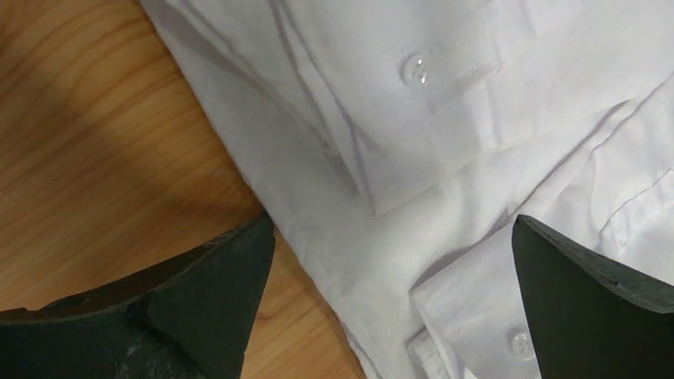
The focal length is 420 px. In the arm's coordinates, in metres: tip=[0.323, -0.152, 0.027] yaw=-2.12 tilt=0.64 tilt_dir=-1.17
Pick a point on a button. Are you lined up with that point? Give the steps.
Button: pixel (414, 67)
Going straight down, the gripper lands at: (381, 212)
Gap right in the picture ≈ 0.010 m
Gap up in the picture ≈ 0.053 m
Picture right, in the arm's axes = (cos(yaw), sin(yaw)) = (cos(-2.12), sin(-2.12)) = (-0.522, -0.853)
Picture up, in the arm's axes = (-sin(yaw), cos(yaw)) = (0.853, -0.522)
Move = gap right × picture right + gap up × picture up = 0.010 × (-0.522, -0.853) + 0.053 × (0.853, -0.522) = (0.040, -0.036) m
Target = tip + move = (0.323, -0.152) + (0.040, -0.036) = (0.363, -0.188) m
Distance to move = √(0.040² + (-0.036)²) = 0.054 m
Lined up (within 0.02 m)? 0.054 ≥ 0.02, so no
